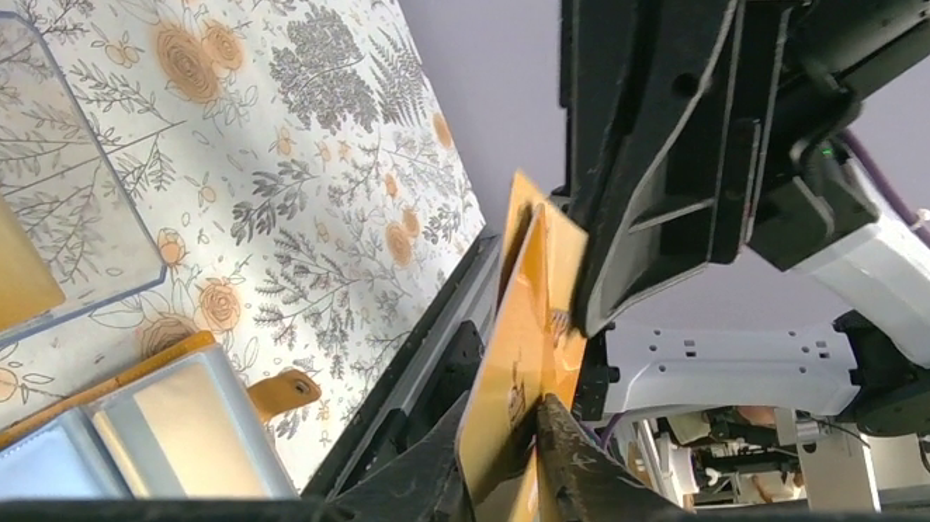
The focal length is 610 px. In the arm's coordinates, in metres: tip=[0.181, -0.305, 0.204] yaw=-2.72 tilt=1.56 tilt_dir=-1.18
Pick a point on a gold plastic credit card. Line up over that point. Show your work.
Gold plastic credit card: at (537, 343)
Where the gripper would land: (4, 516)
Error right in the image ≈ -0.016 m (as if seen from straight overhead; perspective puts the point's pixel right of the landing spot)
Error up in the image ≈ 0.004 m
Image right, in the arm's axes = (cos(yaw), sin(yaw)) = (cos(-2.72), sin(-2.72)) = (-0.912, -0.409)
Image up, in the arm's axes = (-sin(yaw), cos(yaw)) = (0.409, -0.912)
Move = error right × image right + error up × image up = -0.016 × (-0.912, -0.409) + 0.004 × (0.409, -0.912) = (0.016, 0.003) m
Goal = tip + move = (0.181, -0.305) + (0.016, 0.003) = (0.197, -0.302) m
Distance to move = √(0.016² + 0.003²) = 0.016 m
Lined up before moving (within 0.02 m)? 0.016 < 0.02, so yes
